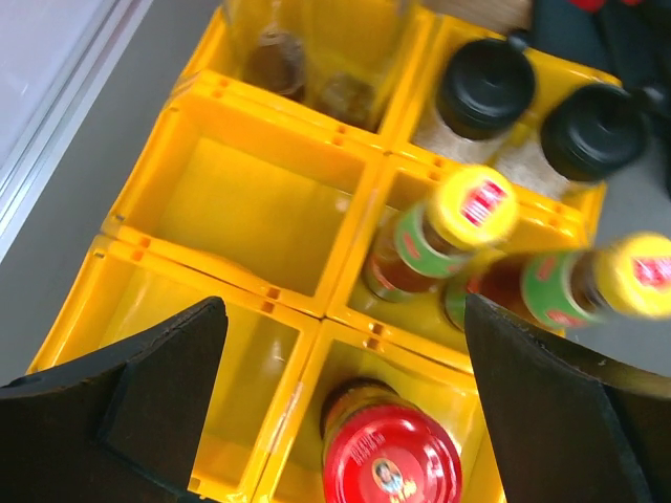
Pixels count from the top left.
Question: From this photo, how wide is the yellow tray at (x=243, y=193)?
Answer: 0.12 m

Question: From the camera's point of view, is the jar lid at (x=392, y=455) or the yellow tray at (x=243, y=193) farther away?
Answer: the yellow tray

